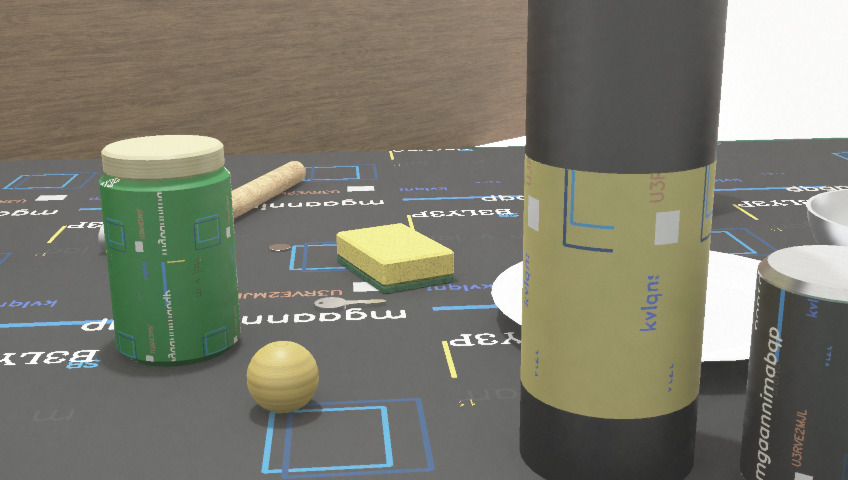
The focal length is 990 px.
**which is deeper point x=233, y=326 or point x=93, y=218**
point x=93, y=218

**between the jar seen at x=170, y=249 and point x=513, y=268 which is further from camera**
point x=513, y=268

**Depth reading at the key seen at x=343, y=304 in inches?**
~28.1 inches

